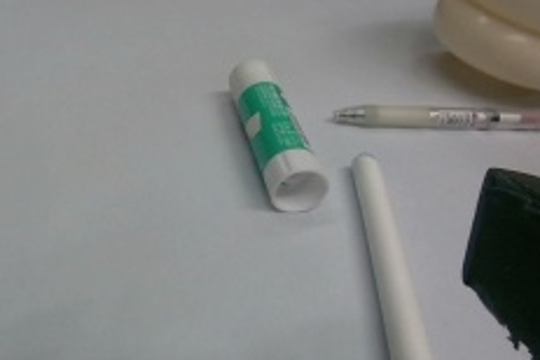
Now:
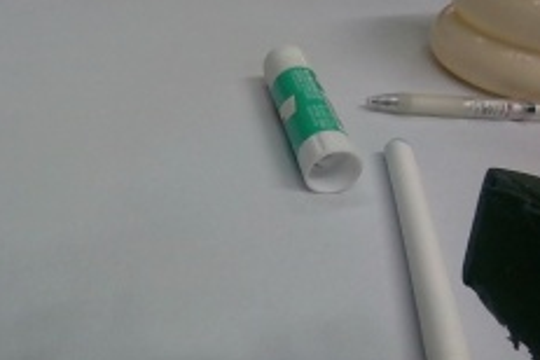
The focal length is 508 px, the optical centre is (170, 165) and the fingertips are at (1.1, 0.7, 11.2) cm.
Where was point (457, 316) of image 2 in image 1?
[424, 341]
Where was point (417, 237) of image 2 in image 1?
[384, 256]
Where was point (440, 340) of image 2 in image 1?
out of view
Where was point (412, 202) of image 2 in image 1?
[379, 219]
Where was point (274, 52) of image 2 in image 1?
[240, 67]
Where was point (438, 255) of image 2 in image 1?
[406, 275]
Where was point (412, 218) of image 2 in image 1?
[379, 237]
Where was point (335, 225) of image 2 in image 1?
[302, 245]
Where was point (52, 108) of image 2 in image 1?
[14, 128]
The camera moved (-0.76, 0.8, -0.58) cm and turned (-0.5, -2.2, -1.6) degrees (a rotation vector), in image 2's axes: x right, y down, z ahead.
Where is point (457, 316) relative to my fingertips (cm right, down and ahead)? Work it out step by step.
Same point in image 1: (424, 341)
Lens distortion: small
With the camera's turn undone = (424, 341) rotated by (0.5, 2.2, 1.6) degrees = (443, 347)
Shift in y = 347 − 316 = 31 px
Pixels from centre = 347 − 165 = 182 px
Depth = (focal length × move down − pixels from centre × move ahead) / shift = (508 × 0.8 − 182 × (-0.58)) / 31 = (406.4 − (-105.56)) / 31 = 511.96 / 31 = 16.5 cm
Right of the camera = (x − centre x) × depth / focal length = (457 − 170) × 16.5 / 508 = 9.3 cm
Down from the camera = (y − centre y) × depth / focal length = (316 − 165) × 16.5 / 508 = 4.9 cm
From the fingertips = (right, down, depth) − fingertips = (9.3, 4.9, 16.5) − (1.1, 0.7, 11.2) = (8.2, 4.2, 5.3) cm
Would the fingertips close on that exact spot? no
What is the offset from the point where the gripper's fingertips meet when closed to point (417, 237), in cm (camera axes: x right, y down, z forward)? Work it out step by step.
Same point in image 1: (384, 256)
Lens distortion: small
With the camera's turn undone = (384, 256) rotated by (0.5, 2.2, 1.6) degrees = (404, 259)
Shift in y = 259 − 237 = 22 px
Pixels from centre = 259 − 165 = 94 px
Depth = (focal length × move down − pixels from centre × move ahead) / shift = (508 × 0.8 − 94 × (-0.58)) / 22 = (406.4 − (-54.52)) / 22 = 460.92 / 22 = 21.0 cm
Right of the camera = (x − centre x) × depth / focal length = (417 − 170) × 21.0 / 508 = 10.2 cm
Down from the camera = (y − centre y) × depth / focal length = (237 − 165) × 21.0 / 508 = 3.0 cm
From the fingertips = (right, down, depth) − fingertips = (10.2, 3.0, 21.0) − (1.1, 0.7, 11.2) = (9.1, 2.3, 9.8) cm
Would the fingertips close on that exact spot? no
